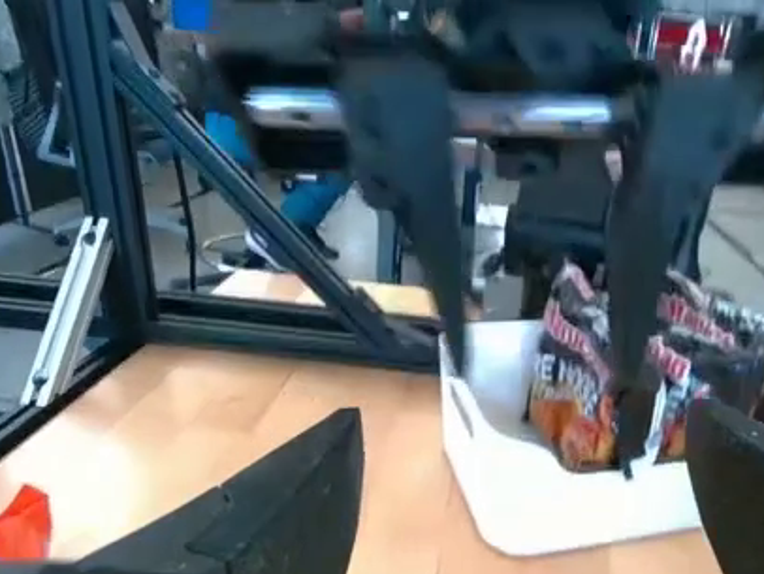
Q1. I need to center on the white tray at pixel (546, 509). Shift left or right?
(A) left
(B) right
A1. (B)

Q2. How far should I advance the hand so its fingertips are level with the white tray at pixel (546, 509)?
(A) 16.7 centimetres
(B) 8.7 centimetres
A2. (A)

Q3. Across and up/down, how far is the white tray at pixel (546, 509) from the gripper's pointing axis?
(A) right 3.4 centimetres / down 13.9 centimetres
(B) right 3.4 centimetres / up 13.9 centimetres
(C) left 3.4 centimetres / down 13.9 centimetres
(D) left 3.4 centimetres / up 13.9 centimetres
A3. (A)

